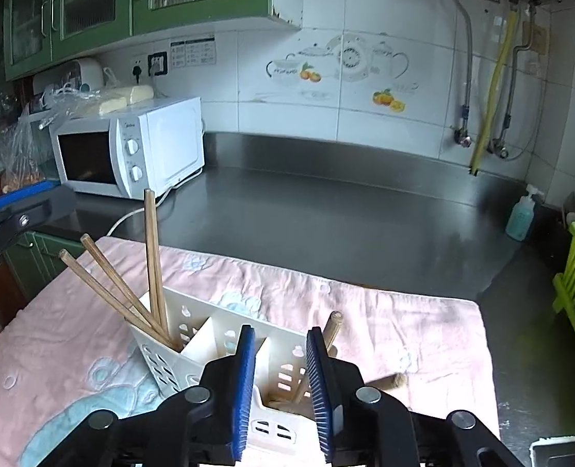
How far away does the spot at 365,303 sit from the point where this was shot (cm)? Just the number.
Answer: 49.5
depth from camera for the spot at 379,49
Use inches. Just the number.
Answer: 31.2
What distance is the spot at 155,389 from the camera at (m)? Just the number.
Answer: 0.342
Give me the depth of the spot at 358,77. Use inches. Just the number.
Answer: 33.5
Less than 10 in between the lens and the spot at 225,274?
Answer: nope
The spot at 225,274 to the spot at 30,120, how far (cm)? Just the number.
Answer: 104.9
